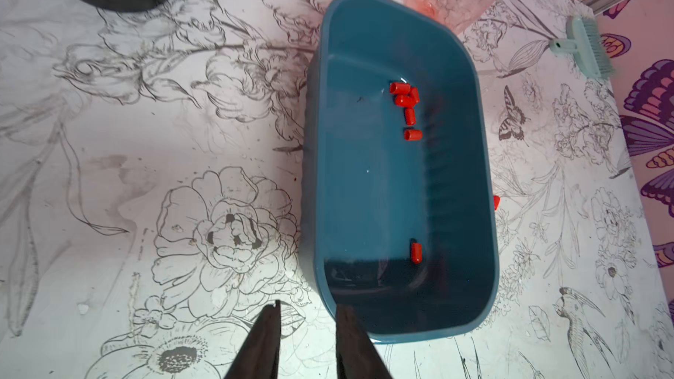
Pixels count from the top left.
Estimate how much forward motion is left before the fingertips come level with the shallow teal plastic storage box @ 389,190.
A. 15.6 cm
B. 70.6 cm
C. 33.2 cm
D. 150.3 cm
A
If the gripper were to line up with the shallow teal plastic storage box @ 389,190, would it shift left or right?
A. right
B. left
A
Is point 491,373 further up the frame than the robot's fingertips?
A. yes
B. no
B
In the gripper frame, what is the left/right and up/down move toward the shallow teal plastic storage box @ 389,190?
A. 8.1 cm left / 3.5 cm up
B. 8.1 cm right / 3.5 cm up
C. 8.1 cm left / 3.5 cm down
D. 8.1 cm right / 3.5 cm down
D
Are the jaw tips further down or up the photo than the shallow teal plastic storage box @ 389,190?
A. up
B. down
B
